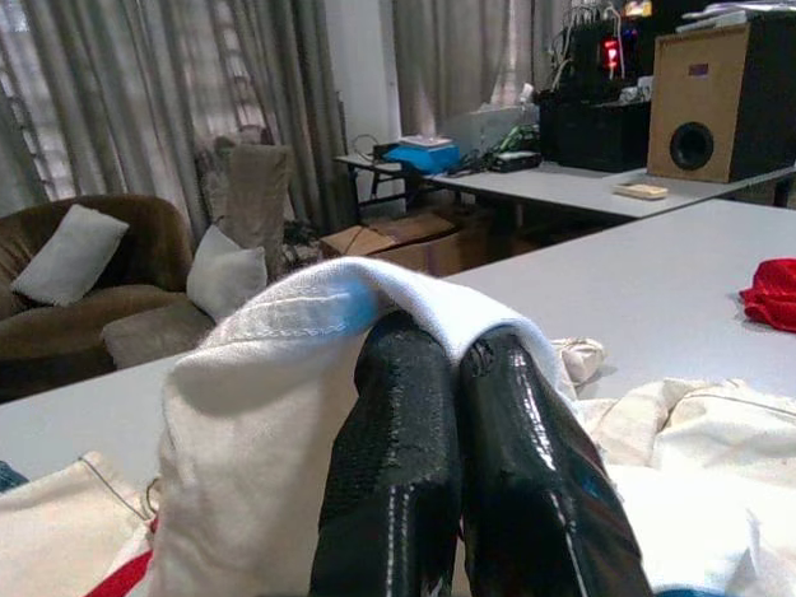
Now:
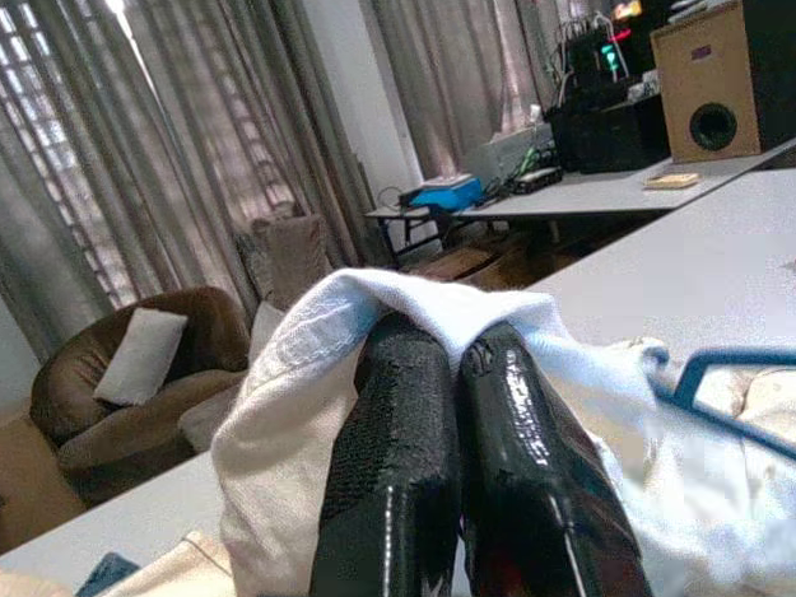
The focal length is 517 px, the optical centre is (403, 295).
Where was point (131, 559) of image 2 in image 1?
[20, 471]
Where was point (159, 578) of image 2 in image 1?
[46, 496]
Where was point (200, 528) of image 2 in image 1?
[103, 450]
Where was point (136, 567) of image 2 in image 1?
[25, 479]
